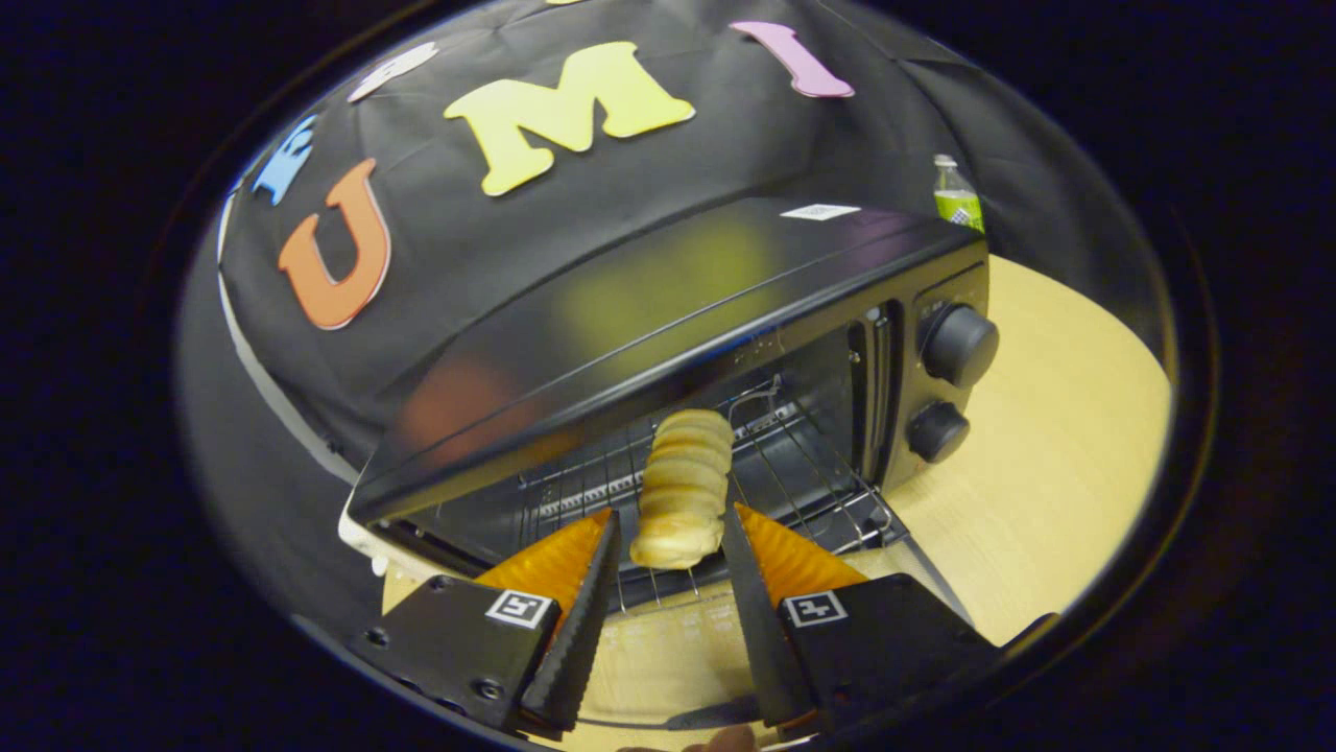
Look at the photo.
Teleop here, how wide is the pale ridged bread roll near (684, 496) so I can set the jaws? 1.7 inches wide.
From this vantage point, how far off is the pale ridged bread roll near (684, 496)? Somewhere near 5.7 inches.
